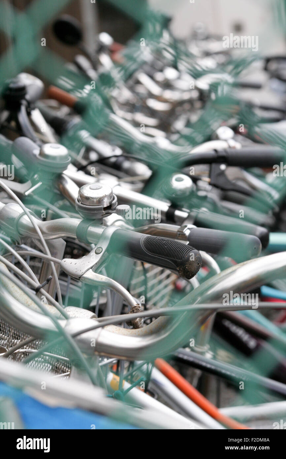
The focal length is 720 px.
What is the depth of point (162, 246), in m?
0.87
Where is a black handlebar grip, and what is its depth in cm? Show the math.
Location: (157, 252)
Edge pixels: (111, 238), (201, 264)
Span in pixels = √((201 - 111)² + (264 - 238)²) = 94 px
Physical span ≈ 11.3 cm
Distance = focal length × physical span / span in pixels = 720 × 11.3 / 94 = 86.6 cm
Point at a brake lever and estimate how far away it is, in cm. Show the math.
Location: (97, 263)
Edge pixels: (86, 255), (134, 309)
Span in pixels = √((134 - 86)² + (309 - 255)²) = 72 px
Physical span ≈ 9.1 cm
Distance = focal length × physical span / span in pixels = 720 × 9.1 / 72 = 91.0 cm
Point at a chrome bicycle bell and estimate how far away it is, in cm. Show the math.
Location: (96, 201)
Edge pixels: (75, 203), (116, 198)
Span in pixels = √((116 - 75)² + (203 - 198)²) = 41 px
Physical span ≈ 5.5 cm
Distance = focal length × physical span / span in pixels = 720 × 5.5 / 41 = 96.6 cm
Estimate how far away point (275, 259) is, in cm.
81.6
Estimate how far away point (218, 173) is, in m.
1.32
